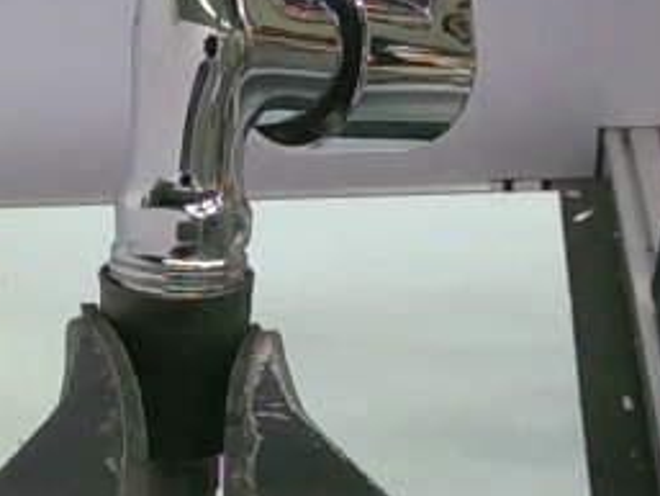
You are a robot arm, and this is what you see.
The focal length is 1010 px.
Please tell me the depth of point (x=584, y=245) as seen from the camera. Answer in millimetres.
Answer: 751 millimetres
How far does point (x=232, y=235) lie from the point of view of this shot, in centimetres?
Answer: 13.6 centimetres
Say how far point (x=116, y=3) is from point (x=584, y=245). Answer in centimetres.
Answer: 41.8 centimetres
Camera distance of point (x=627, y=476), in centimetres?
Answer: 58.8 centimetres
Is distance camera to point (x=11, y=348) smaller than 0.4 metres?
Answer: nope
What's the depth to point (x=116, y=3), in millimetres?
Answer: 820 millimetres
